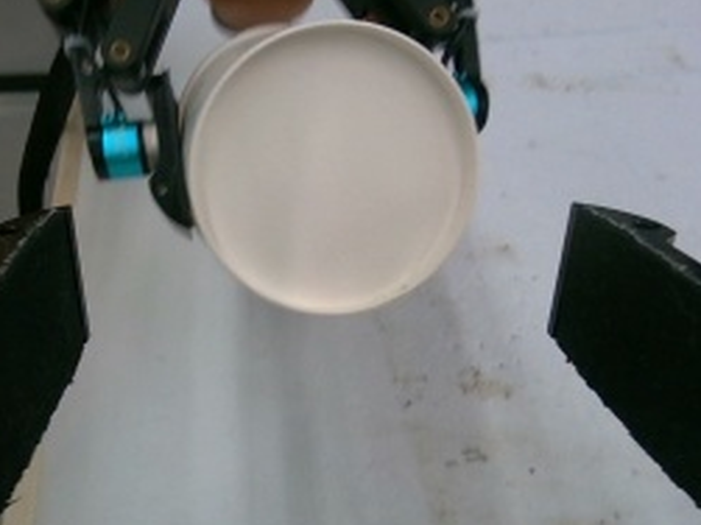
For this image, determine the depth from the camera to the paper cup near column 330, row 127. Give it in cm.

Roughly 11.5 cm

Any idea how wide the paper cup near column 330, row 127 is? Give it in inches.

Roughly 2.2 in

